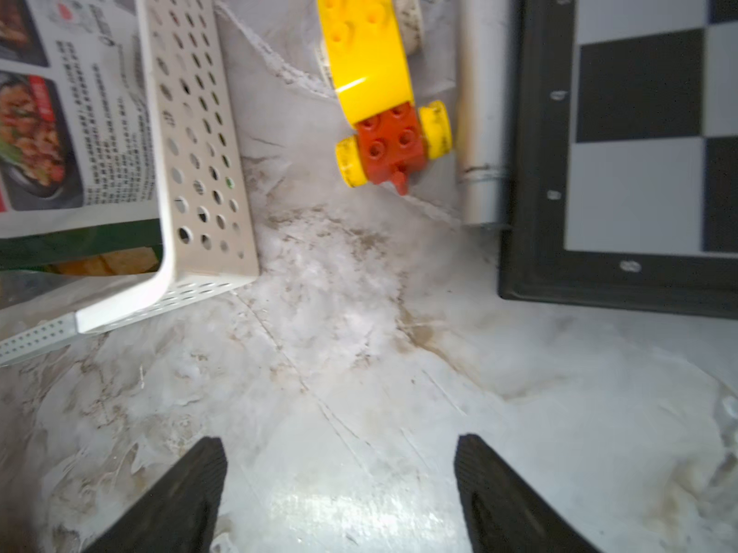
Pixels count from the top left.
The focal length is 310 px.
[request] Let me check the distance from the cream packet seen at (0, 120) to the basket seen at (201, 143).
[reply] 8.6 cm
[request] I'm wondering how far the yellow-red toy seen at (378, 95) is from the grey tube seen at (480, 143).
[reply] 5.3 cm
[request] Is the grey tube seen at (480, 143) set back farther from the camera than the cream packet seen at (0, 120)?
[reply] yes
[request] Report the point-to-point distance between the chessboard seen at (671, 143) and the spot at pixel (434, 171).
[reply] 9.6 cm
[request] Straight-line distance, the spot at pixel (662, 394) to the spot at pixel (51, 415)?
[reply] 42.9 cm
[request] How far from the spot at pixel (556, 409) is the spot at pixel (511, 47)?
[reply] 16.5 cm
